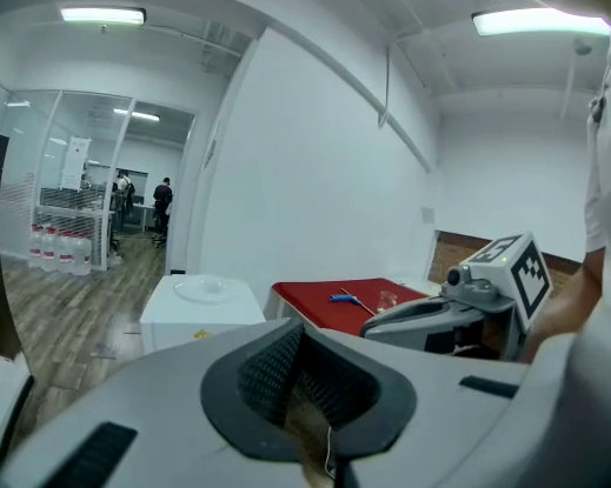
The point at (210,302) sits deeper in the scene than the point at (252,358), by 345mm.
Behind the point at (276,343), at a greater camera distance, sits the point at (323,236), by 1003mm.
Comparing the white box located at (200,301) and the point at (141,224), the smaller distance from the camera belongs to the white box located at (200,301).
